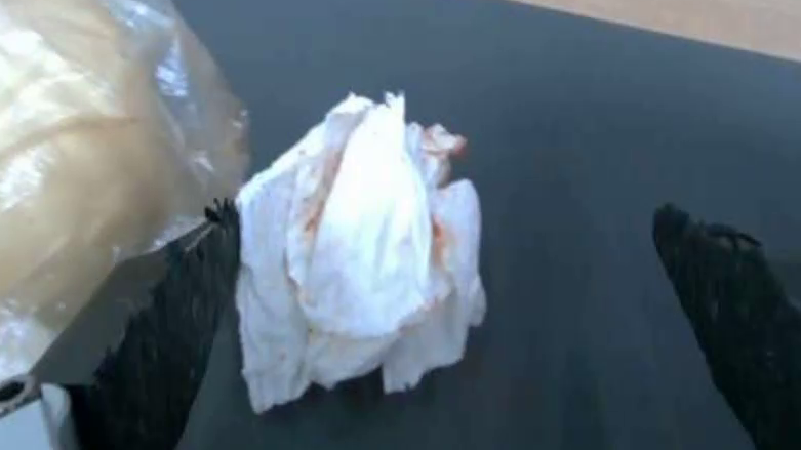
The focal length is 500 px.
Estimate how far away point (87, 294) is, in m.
0.10
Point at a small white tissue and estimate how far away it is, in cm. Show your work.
Location: (360, 282)
Edge pixels: (241, 259), (479, 238)
Apparent size = √((479 - 241)² + (259 - 238)²) = 239 px
Physical size ≈ 5.4 cm
Distance = focal length × physical size / apparent size = 500 × 5.4 / 239 = 11.3 cm
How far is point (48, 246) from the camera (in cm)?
8.9
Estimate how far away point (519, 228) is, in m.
0.16
